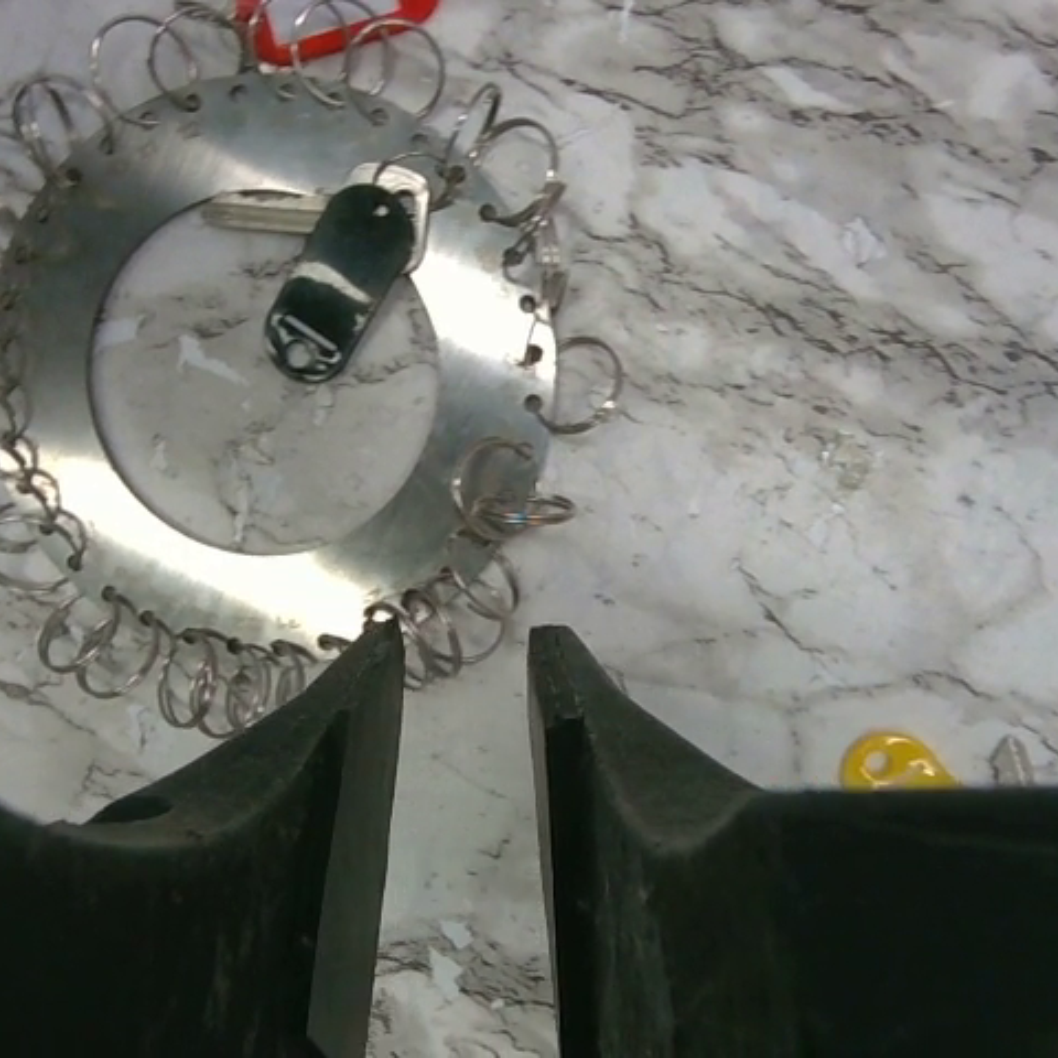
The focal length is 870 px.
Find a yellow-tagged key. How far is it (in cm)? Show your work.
Location: (884, 759)
Edge pixels: (843, 760), (937, 760)
Apparent span = 937 − 843 = 94 px
Real span ≈ 2.2 cm
Depth = focal length × real span ÷ apparent span = 870 × 2.2 ÷ 94 = 20.4 cm
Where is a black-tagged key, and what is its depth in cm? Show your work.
Location: (355, 254)
Edge pixels: (289, 376), (389, 192)
Apparent span = √((389 − 289)² + (376 − 192)²) = 209 px
Real span ≈ 4.9 cm
Depth = focal length × real span ÷ apparent span = 870 × 4.9 ÷ 209 = 20.4 cm
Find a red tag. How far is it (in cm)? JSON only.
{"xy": [327, 42], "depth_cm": 20.2}
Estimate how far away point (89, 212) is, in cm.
20.9
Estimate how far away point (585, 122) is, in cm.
20.0
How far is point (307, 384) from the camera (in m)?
0.208
